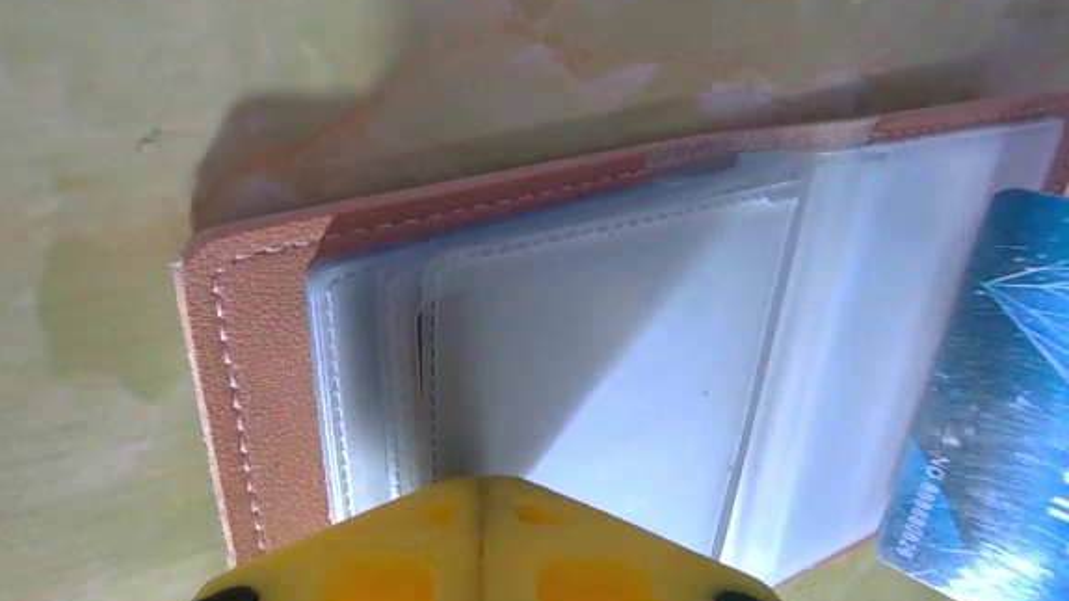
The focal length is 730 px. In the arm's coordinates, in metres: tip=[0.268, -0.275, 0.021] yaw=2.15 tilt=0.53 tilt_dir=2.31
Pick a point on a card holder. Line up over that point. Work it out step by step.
Card holder: pixel (261, 373)
Going straight down, the gripper lands at: (482, 469)
Gap right in the picture ~ -0.025 m
Gap up in the picture ~ 0.021 m
Picture right, in the arm's axes = (cos(yaw), sin(yaw)) = (cos(2.15), sin(2.15)) = (-0.547, 0.837)
Picture up, in the arm's axes = (-sin(yaw), cos(yaw)) = (-0.837, -0.547)
Move = gap right * picture right + gap up * picture up = -0.025 * (-0.547, 0.837) + 0.021 * (-0.837, -0.547) = (-0.004, -0.032) m
Target = tip + move = (0.268, -0.275) + (-0.004, -0.032) = (0.264, -0.307) m
Distance to move = sqrt((-0.004)**2 + (-0.032)**2) = 0.032 m
Already lined up (within 0.02 m)? 0.032 >= 0.02, so no
